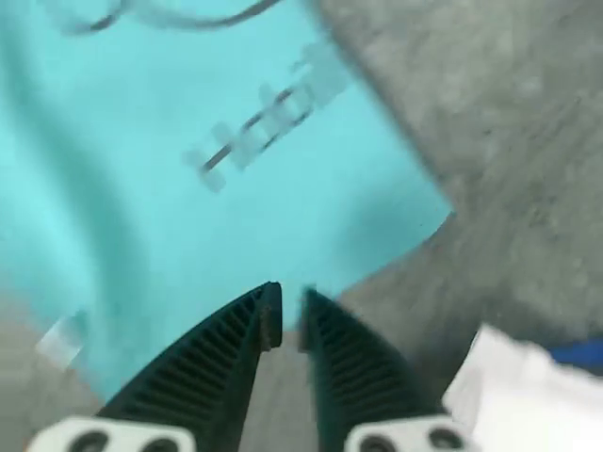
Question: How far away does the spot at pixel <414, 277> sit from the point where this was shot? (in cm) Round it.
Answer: about 18cm

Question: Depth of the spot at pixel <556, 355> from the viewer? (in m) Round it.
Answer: about 0.20m

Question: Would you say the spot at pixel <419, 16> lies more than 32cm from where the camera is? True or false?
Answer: false

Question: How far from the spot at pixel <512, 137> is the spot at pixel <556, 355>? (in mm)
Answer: about 108mm

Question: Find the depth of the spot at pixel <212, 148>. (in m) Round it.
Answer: about 0.16m

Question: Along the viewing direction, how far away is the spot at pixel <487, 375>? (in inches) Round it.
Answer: about 6in

